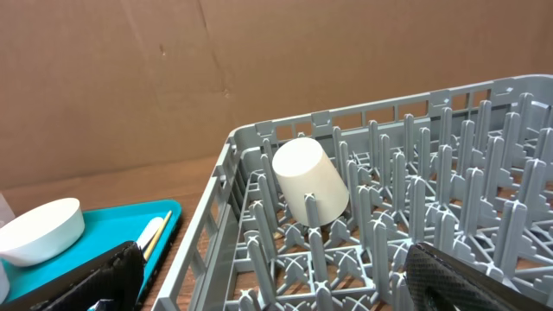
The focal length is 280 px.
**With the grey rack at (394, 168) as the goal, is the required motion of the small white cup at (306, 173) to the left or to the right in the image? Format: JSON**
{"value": "right"}

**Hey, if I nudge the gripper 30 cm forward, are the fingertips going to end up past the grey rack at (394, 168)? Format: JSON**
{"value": true}

